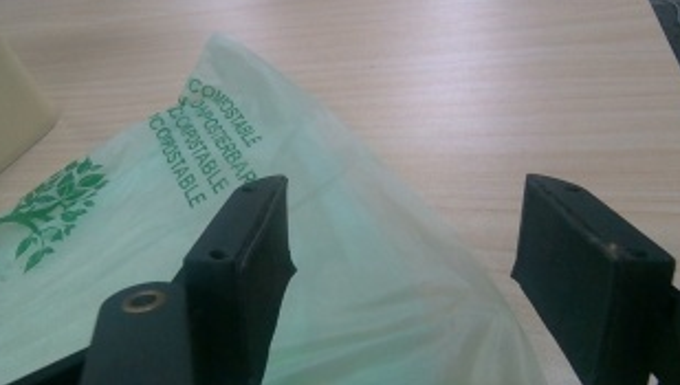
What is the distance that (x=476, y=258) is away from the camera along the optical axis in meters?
0.176

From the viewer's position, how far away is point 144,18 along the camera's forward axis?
425 millimetres

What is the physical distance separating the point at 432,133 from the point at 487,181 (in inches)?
1.65

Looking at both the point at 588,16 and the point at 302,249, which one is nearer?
the point at 302,249

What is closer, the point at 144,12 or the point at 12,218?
the point at 12,218

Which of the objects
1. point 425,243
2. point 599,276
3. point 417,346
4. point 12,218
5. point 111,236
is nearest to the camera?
point 599,276

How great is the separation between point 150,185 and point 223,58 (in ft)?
0.393

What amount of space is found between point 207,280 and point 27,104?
0.971 feet

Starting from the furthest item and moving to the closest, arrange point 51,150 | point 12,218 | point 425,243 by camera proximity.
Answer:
1. point 51,150
2. point 12,218
3. point 425,243

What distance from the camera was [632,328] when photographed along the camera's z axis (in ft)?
0.230

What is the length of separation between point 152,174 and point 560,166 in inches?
7.60

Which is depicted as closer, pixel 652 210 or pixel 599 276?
pixel 599 276

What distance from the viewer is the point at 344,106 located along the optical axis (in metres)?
0.261

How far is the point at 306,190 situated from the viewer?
220mm

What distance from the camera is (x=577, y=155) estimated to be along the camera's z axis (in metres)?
0.197

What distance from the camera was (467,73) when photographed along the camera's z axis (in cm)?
25.6

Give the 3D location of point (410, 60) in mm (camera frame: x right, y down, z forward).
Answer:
(42, -78, 278)

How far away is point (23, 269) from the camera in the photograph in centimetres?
22.3

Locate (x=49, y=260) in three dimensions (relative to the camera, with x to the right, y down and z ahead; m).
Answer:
(-0.132, 0.031, 0.223)

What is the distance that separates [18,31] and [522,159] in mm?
499

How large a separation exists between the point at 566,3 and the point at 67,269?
1.006 feet

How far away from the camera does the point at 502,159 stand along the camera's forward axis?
0.674 ft

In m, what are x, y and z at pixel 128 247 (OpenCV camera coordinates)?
(-0.094, 0.024, 0.218)
